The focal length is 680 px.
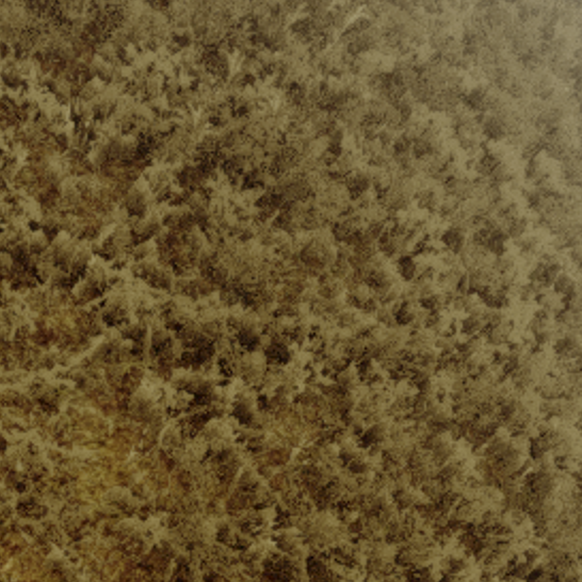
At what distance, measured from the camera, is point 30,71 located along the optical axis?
20.2 ft

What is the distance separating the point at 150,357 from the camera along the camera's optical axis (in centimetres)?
569

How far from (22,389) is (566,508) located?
498 cm

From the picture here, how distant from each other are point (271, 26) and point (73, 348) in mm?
4280

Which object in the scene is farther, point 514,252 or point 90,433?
point 514,252

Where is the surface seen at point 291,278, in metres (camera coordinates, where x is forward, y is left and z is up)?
(6.23, -0.04, 0.07)

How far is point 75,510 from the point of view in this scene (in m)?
4.84

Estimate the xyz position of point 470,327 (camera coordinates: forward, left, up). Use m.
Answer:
(7.29, -1.98, -0.41)

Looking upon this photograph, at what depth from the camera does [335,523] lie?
15.6ft

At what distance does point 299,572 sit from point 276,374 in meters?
1.59

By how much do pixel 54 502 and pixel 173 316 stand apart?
171 centimetres

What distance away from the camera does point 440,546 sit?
513cm

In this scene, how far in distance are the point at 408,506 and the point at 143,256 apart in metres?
3.07

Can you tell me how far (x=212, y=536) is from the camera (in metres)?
4.46

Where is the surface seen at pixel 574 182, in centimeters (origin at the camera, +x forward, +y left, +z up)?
(947, -404, 152)

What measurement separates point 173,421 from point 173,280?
134 centimetres

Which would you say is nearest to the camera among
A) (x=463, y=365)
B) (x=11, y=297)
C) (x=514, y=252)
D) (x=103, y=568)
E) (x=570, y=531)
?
(x=103, y=568)

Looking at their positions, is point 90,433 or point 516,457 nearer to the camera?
point 90,433

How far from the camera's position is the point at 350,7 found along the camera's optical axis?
321 inches

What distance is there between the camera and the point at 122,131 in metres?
6.47

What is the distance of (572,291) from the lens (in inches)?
332

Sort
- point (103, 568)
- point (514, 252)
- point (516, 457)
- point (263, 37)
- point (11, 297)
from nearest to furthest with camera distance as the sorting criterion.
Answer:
point (103, 568) < point (11, 297) < point (516, 457) < point (514, 252) < point (263, 37)

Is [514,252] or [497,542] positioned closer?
[497,542]
